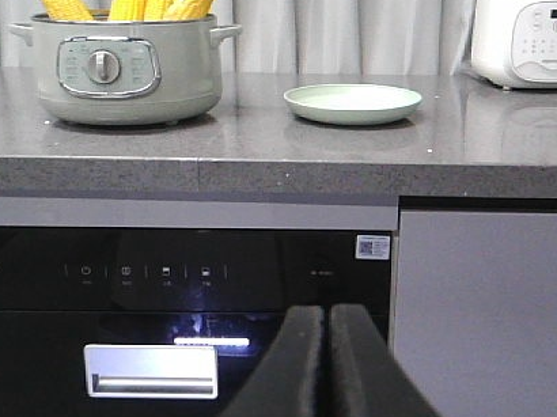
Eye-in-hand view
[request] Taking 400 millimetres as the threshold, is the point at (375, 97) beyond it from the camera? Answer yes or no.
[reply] Yes
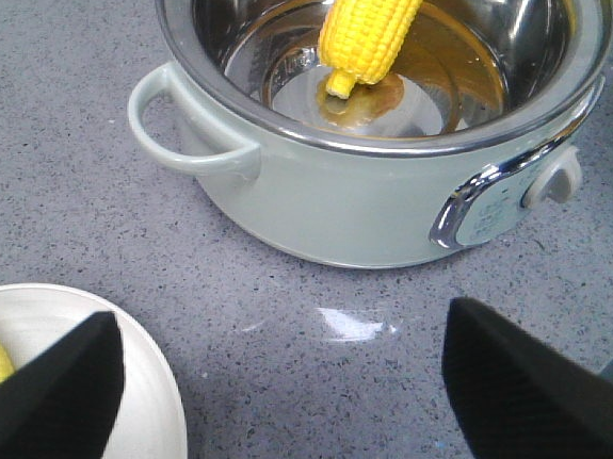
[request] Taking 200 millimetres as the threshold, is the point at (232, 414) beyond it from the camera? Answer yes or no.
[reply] Yes
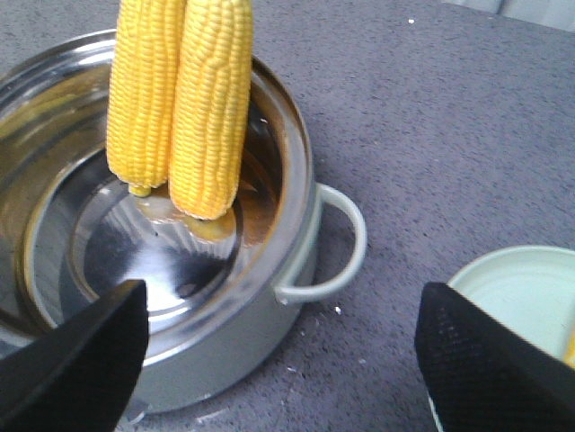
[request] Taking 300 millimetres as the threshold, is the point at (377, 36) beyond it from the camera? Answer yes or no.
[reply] Yes
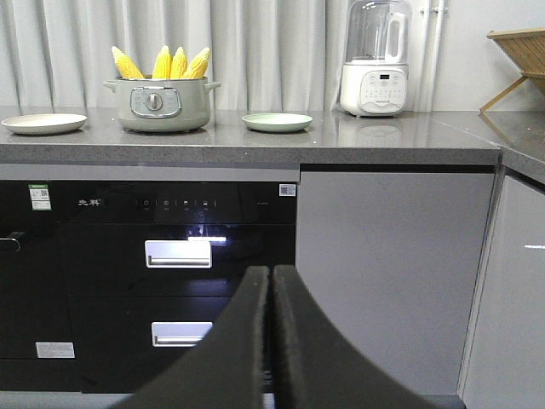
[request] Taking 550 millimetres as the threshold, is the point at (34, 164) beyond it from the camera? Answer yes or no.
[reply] Yes
